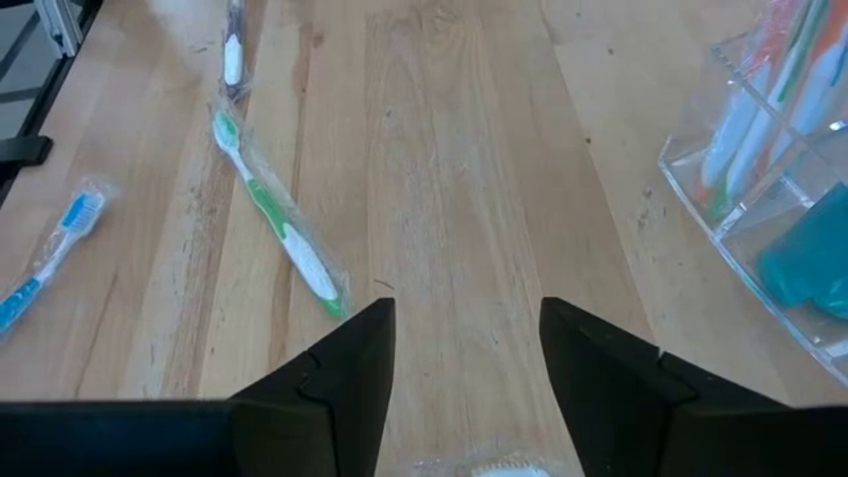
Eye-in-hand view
> A tight bounding box around the cup near <806, 256> must grow to also include the green toothbrush near <280, 219>. Which side edge has to be pushed outward, the left or right one?
left
> Subtracting the camera distance of the cup near <806, 256> from that of the green toothbrush near <280, 219>, is the result negative or positive?
positive
> Reading the picture like a line of English text, which of the cup near <806, 256> or the green toothbrush near <280, 219> would you reach first?
the green toothbrush
> If the rule is 'grab the cup near <806, 256> unless it is closer to the camera than the green toothbrush near <280, 219>', should the cup near <806, 256> be grabbed?
no
